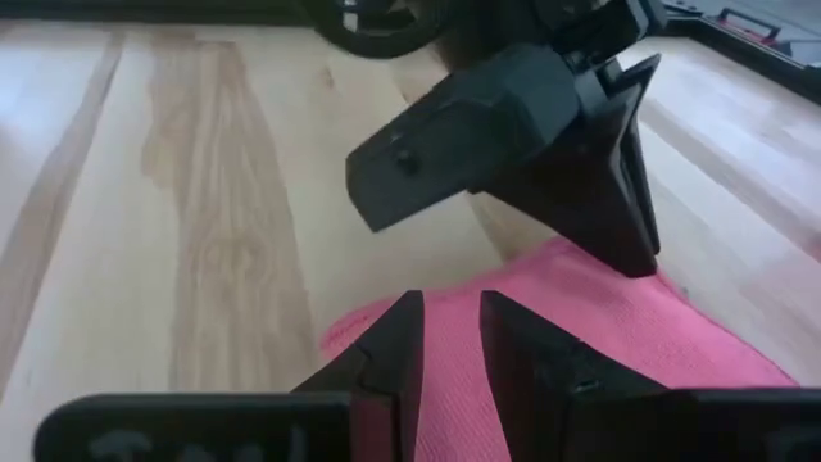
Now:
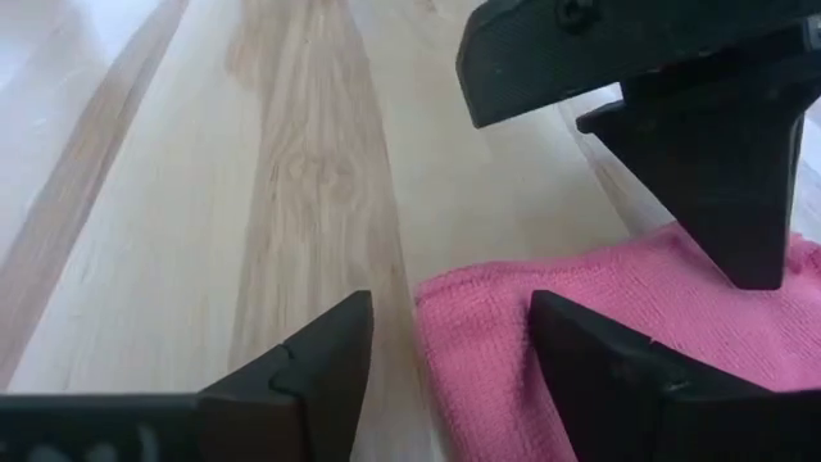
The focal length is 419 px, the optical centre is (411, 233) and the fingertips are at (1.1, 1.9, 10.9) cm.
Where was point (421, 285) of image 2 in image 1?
[326, 331]
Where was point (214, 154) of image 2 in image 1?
[139, 253]
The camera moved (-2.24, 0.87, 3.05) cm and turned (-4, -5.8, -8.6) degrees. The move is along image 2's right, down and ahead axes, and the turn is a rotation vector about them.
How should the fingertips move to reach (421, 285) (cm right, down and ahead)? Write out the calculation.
Same point in image 1: (326, 331)
Lens distortion: small
With the camera's turn undone = (326, 331) rotated by (4, 5.8, 8.6) degrees = (359, 289)
Shift in x = 359 - 421 = -62 px
Pixels from centre = 359 - 411 = -52 px
Depth = (focal length * move right - pixels from centre * move ahead) / shift = (419 * (-2.24) - (-52) * 3.05) / (-62) = (-938.56 - (-158.6)) / (-62) = -779.96 / (-62) = 12.6 cm
Right of the camera = (x - centre x) * depth / focal length = (421 - 411) * 12.6 / 419 = 0.3 cm
Down from the camera = (y - centre y) * depth / focal length = (285 - 233) * 12.6 / 419 = 1.6 cm
From the fingertips = (right, down, depth) - fingertips = (0.3, 1.6, 12.6) - (1.1, 1.9, 10.9) = (-0.8, -0.3, 1.7) cm
Between the fingers? no
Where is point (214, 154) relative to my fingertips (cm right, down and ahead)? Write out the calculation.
Same point in image 1: (139, 253)
Lens distortion: small
With the camera's turn undone = (139, 253) rotated by (4, 5.8, 8.6) degrees = (197, 188)
Shift in y = 188 - 154 = 34 px
Pixels from centre = 188 - 233 = -45 px
Depth = (focal length * move down - pixels from centre * move ahead) / shift = (419 * 0.87 - (-45) * 3.05) / 34 = (364.53 - (-137.25)) / 34 = 501.78 / 34 = 14.8 cm
Right of the camera = (x - centre x) * depth / focal length = (214 - 411) * 14.8 / 419 = -7.0 cm
Down from the camera = (y - centre y) * depth / focal length = (154 - 233) * 14.8 / 419 = -2.8 cm
From the fingertips = (right, down, depth) - fingertips = (-7.0, -2.8, 14.8) - (1.1, 1.9, 10.9) = (-8.1, -4.7, 3.9) cm
Between the fingers? no
